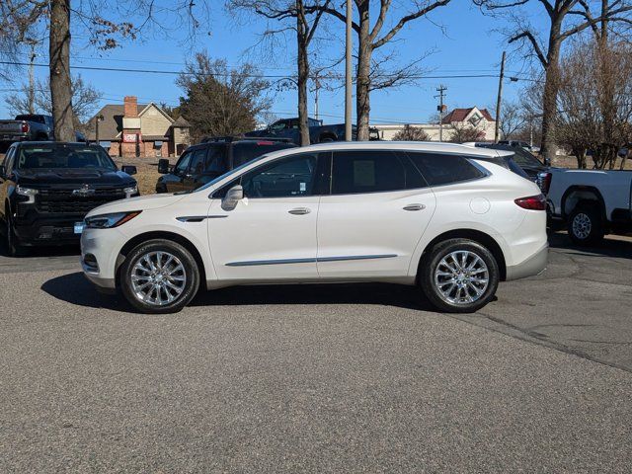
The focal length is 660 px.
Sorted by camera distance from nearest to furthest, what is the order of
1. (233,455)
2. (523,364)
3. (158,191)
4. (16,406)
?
1. (233,455)
2. (16,406)
3. (523,364)
4. (158,191)

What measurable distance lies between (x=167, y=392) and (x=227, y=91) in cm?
4570

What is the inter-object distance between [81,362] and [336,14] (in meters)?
16.4

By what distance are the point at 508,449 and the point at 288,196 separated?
379 cm

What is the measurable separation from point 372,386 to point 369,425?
2.25ft

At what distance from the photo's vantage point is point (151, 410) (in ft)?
14.3

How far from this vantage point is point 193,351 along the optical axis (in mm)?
5656

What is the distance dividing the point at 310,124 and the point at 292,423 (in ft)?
83.4

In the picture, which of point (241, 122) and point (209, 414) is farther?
point (241, 122)

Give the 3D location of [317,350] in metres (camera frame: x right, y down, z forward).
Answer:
(0.01, 0.97, 5.67)

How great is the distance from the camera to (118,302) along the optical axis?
7512 mm

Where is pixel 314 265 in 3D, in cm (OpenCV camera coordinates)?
(-2, 29, 684)

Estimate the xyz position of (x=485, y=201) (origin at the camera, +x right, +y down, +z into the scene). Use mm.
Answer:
(1764, -365, 6891)

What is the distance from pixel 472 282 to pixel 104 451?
4.31 meters

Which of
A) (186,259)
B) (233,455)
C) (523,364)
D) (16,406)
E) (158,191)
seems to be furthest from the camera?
(158,191)

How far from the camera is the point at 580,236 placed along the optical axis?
39.8 ft

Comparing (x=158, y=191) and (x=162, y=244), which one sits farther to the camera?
(x=158, y=191)

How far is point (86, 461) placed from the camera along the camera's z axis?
3.63 meters

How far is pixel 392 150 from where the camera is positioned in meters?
7.11

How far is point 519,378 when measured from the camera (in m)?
4.97

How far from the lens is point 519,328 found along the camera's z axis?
6.43 meters

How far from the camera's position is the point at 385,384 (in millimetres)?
4836

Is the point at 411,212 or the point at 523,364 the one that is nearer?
the point at 523,364
